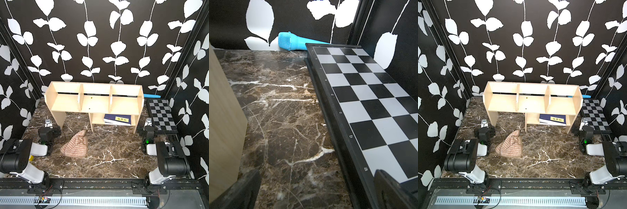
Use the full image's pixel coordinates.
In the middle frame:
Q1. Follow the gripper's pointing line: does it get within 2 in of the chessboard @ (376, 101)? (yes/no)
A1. No

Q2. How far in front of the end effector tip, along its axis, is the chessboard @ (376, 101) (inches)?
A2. 5.2 in

